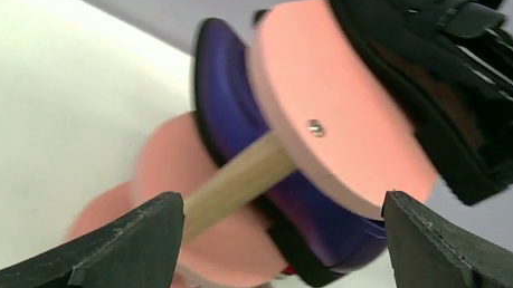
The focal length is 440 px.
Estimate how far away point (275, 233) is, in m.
0.419
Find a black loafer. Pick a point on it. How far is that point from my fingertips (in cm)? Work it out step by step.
Where the fingertips would meet: at (283, 200), depth: about 14.9 cm
Black loafer: at (492, 128), depth: about 33.3 cm
Forward = object depth - fingertip depth = 33.3 - 14.9 = 18.4 cm
Right of the fingertips: about 15.3 cm
Down from the fingertips: about -3.4 cm
Distance = sqrt(forward^2 + right^2 + down^2) = sqrt(18.4^2 + 15.3^2 + (-3.4)^2) = 24.2 cm
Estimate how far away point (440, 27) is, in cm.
33.4
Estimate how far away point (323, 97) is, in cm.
29.1
